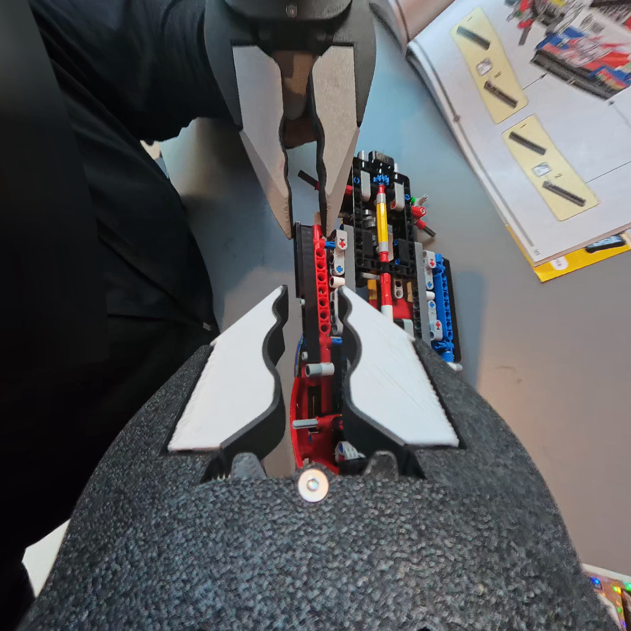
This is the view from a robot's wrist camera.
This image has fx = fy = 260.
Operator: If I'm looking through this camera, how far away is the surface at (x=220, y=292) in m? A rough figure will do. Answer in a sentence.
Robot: The surface at (x=220, y=292) sits about 0.37 m away.
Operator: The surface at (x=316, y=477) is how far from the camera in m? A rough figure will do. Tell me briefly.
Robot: 0.05 m from the camera.
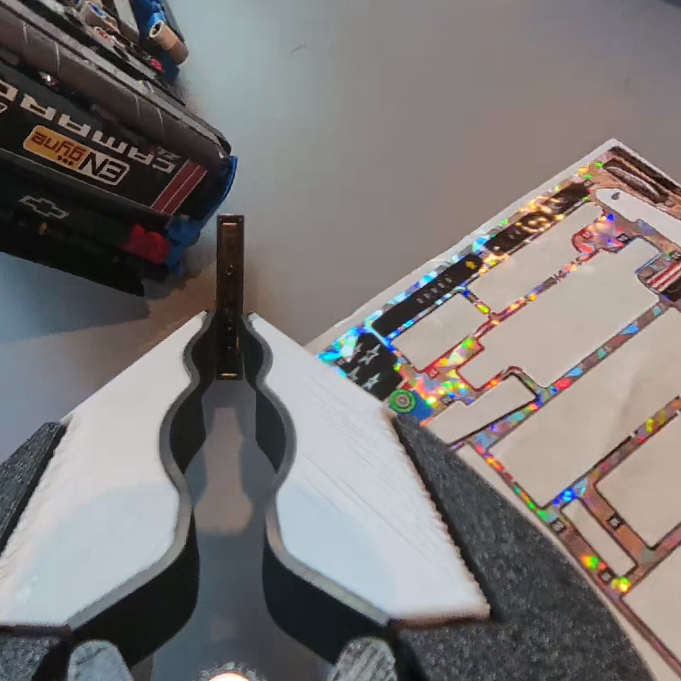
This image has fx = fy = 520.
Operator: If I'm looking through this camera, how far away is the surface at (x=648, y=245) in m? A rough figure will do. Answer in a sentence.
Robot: The surface at (x=648, y=245) sits about 0.22 m away.
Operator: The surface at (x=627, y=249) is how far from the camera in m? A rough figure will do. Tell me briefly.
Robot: 0.22 m from the camera.
